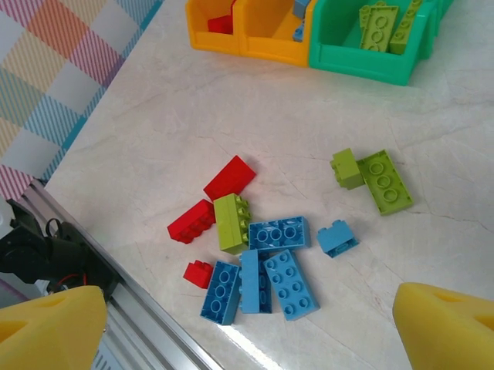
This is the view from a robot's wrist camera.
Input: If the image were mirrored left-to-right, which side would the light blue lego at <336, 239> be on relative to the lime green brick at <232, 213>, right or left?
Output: left
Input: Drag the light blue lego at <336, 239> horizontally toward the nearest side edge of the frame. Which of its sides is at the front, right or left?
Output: right
